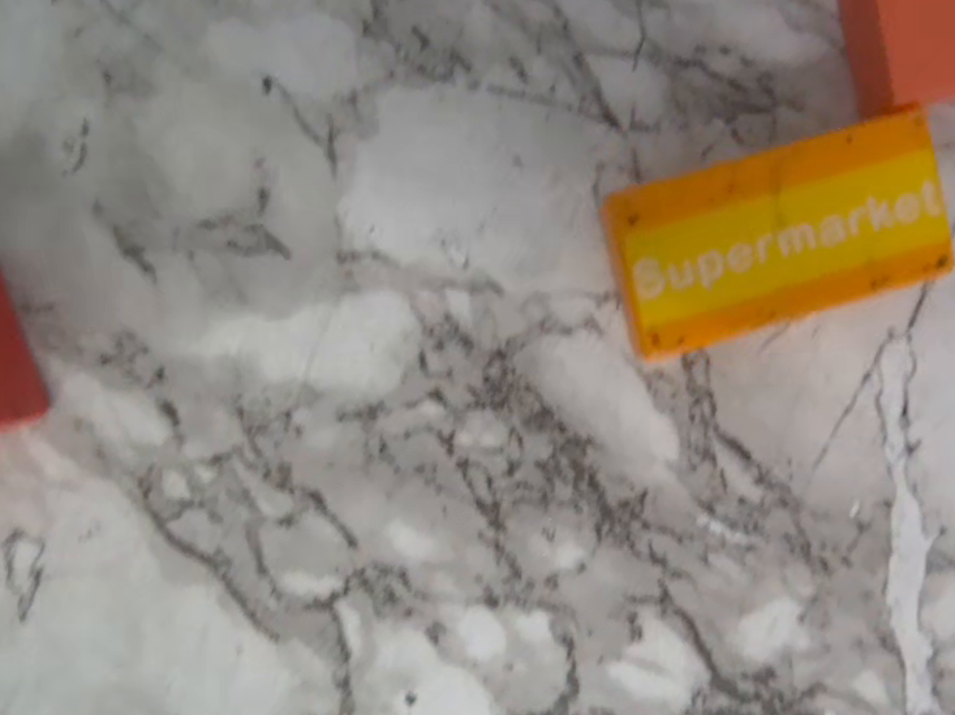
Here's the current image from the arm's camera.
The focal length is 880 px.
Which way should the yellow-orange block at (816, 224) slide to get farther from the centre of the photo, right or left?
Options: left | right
right
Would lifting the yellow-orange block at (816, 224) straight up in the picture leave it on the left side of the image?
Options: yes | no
no
